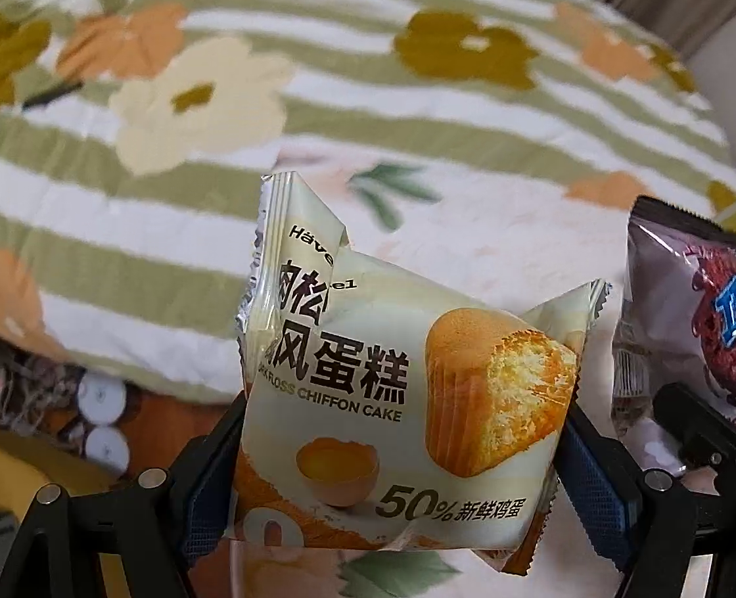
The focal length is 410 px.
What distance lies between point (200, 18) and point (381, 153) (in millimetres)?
445

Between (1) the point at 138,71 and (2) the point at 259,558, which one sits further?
(1) the point at 138,71

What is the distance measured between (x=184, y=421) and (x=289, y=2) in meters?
0.90

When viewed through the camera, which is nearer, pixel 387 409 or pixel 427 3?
pixel 387 409

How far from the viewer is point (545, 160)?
0.56m

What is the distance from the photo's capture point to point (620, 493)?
6.7cm

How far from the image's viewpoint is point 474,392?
3.36 inches

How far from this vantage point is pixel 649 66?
2.421 feet

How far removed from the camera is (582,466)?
84 millimetres

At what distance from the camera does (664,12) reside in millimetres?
886

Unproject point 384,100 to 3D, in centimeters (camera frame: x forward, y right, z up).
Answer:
(55.2, 1.9, 29.6)

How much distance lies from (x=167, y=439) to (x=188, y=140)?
0.68 meters

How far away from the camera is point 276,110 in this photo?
1.714 feet

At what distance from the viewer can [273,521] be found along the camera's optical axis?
9.1cm

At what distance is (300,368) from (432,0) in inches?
32.78

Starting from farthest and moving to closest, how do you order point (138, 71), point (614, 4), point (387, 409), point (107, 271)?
point (614, 4), point (138, 71), point (107, 271), point (387, 409)

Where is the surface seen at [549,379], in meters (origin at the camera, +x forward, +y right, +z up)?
(0.091, 0.044, -0.020)
